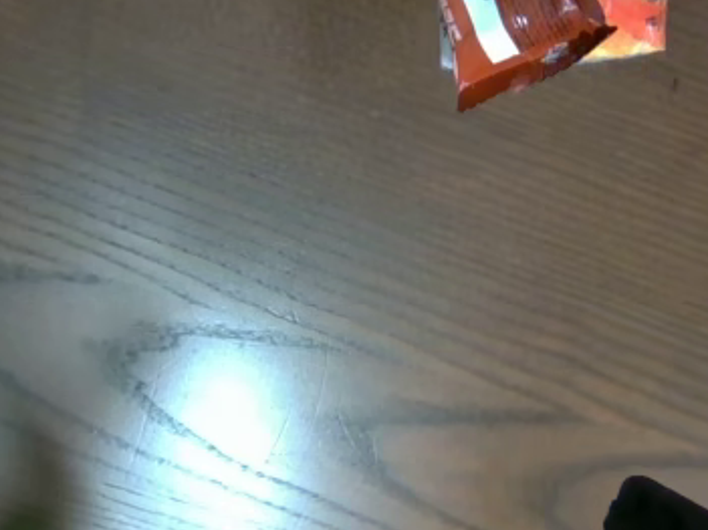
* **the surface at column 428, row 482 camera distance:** 12.2 inches
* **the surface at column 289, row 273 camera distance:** 10.7 inches
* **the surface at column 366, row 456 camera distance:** 11.9 inches
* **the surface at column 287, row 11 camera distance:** 9.6 inches
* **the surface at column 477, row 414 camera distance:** 11.9 inches
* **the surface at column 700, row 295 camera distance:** 11.6 inches
